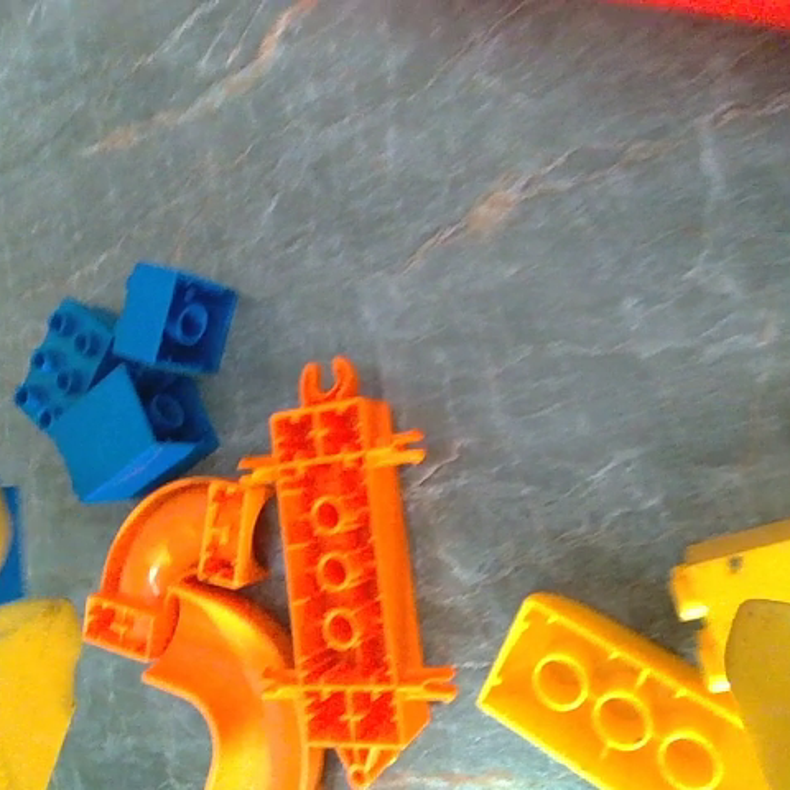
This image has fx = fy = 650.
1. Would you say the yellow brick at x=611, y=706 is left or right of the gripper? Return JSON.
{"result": "right"}
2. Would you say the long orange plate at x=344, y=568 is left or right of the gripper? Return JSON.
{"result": "left"}
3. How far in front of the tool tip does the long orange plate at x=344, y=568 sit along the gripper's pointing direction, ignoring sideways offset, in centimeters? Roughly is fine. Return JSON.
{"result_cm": 8}
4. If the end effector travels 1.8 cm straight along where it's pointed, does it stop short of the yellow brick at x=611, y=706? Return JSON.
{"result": true}
